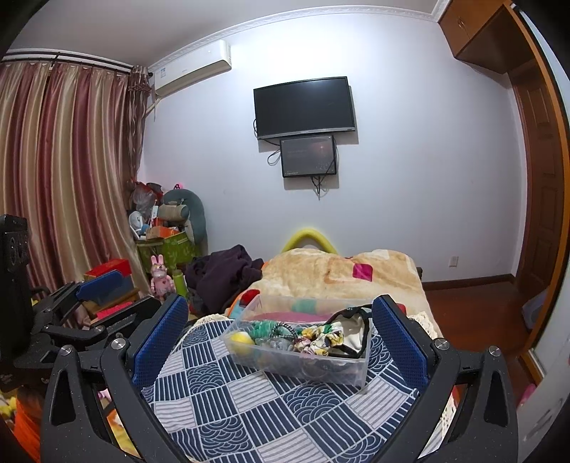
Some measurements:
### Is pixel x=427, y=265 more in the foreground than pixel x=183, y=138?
yep

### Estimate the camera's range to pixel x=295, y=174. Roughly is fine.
Around 5 ft.

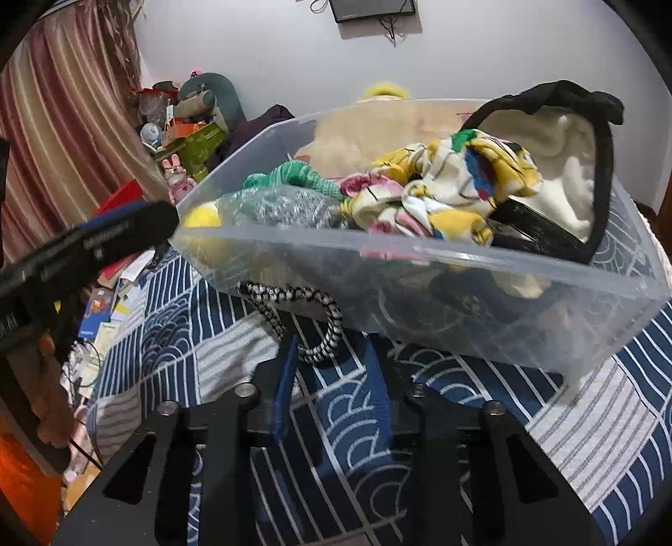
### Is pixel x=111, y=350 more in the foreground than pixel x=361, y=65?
yep

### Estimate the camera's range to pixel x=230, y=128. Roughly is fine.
Around 4 ft.

